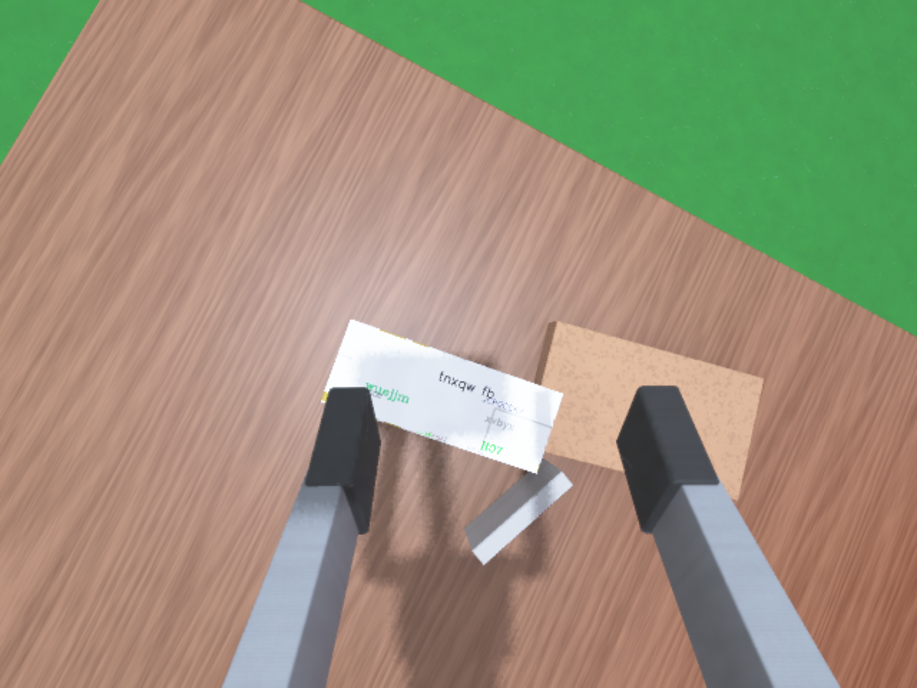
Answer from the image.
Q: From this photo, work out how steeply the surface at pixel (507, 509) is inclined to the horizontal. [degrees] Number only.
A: 89
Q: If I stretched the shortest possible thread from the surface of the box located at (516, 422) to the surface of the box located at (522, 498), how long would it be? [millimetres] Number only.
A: 20
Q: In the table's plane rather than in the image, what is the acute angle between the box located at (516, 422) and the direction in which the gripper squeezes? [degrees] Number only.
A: 19
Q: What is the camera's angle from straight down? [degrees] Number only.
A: 7
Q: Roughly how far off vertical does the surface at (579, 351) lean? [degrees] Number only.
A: 90
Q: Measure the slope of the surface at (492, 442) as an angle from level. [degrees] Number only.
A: 0
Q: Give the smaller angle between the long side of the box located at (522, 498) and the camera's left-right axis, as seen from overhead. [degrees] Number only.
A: 39
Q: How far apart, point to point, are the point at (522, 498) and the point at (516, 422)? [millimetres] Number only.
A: 68
